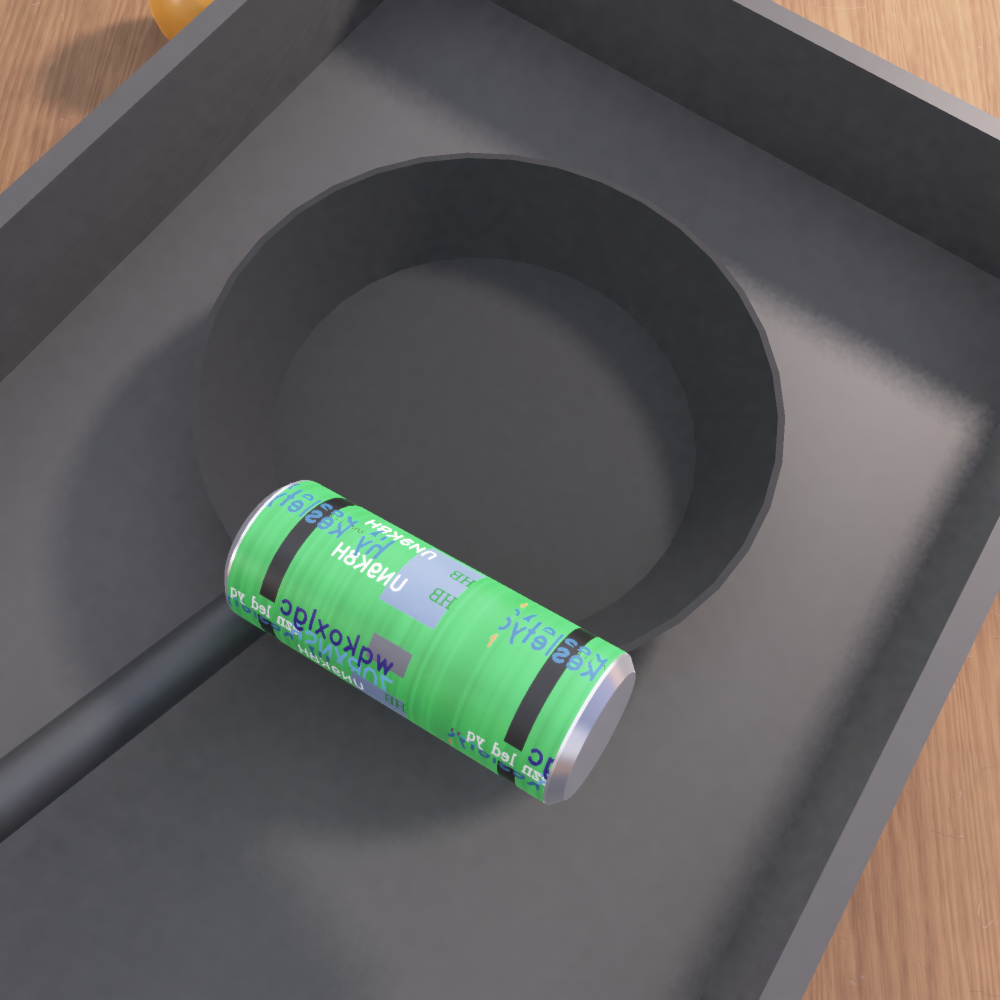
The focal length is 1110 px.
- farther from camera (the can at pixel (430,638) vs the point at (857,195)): The point at (857,195).
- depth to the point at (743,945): 0.39 m.
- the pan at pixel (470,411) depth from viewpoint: 0.49 m.
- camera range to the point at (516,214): 0.51 m.
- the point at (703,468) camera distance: 0.48 m.
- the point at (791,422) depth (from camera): 0.50 m.
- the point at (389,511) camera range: 0.47 m.
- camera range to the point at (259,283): 0.47 m.
